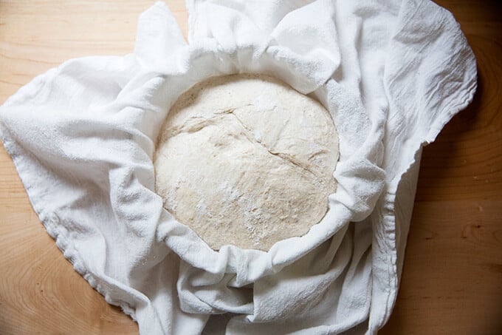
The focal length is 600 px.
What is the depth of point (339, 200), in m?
0.64
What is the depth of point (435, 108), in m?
0.71
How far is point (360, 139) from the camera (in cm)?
65.5
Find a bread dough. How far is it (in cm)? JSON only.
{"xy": [246, 160], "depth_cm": 64.3}
